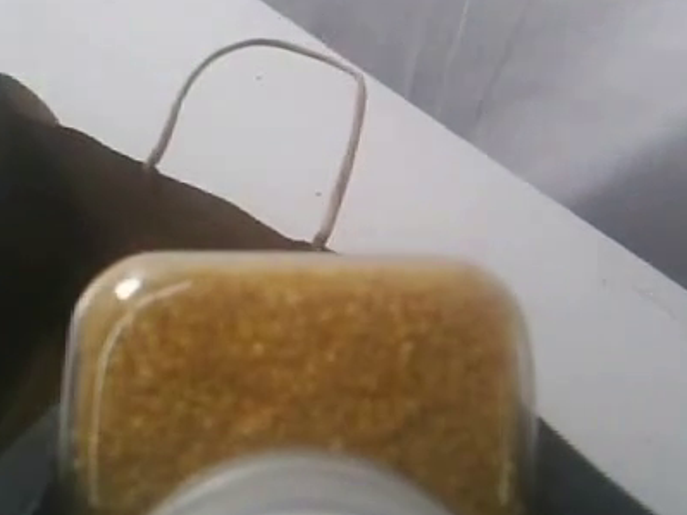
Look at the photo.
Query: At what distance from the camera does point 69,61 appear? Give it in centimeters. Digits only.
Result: 70.0
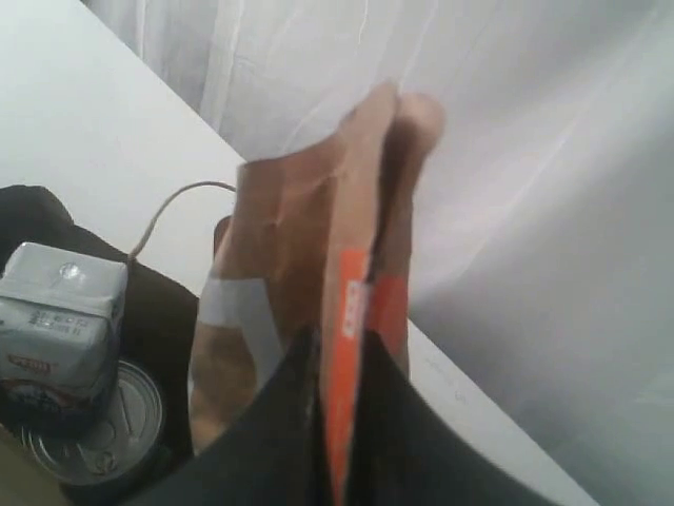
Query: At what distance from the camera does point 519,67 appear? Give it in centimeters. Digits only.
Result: 56.9
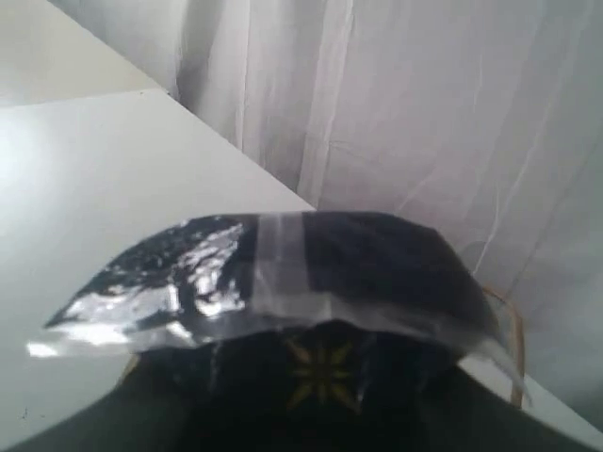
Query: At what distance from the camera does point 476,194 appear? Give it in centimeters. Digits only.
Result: 63.1
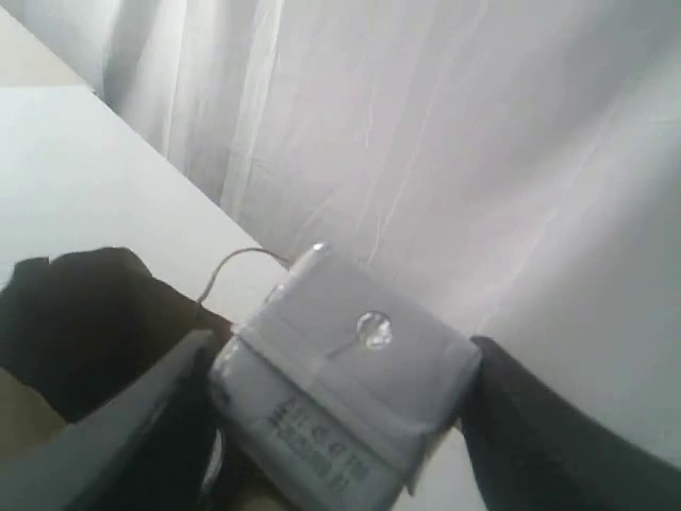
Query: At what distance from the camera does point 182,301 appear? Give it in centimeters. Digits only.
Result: 37.5
